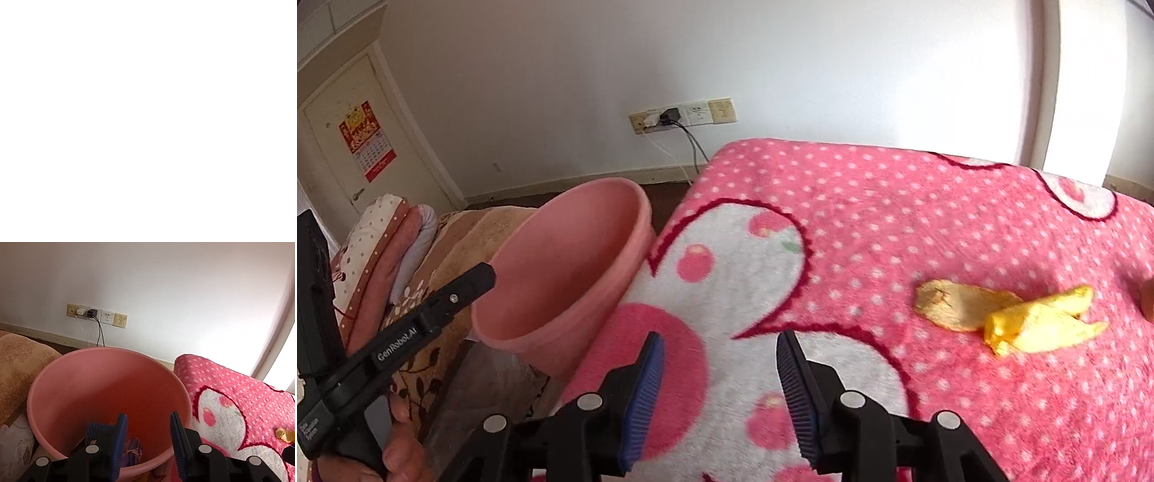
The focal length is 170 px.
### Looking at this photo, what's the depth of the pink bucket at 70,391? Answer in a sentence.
The depth is 27.9 cm.

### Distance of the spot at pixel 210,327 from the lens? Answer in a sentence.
The depth is 96.8 cm.

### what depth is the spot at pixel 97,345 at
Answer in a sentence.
The spot at pixel 97,345 sits about 115.1 cm away.

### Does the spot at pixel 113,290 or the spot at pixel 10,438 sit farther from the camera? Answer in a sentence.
The farther one is the spot at pixel 113,290.

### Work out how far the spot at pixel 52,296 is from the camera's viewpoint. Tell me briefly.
About 100.1 cm from the camera.

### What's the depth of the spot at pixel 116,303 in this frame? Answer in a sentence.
Its depth is about 97.8 cm.

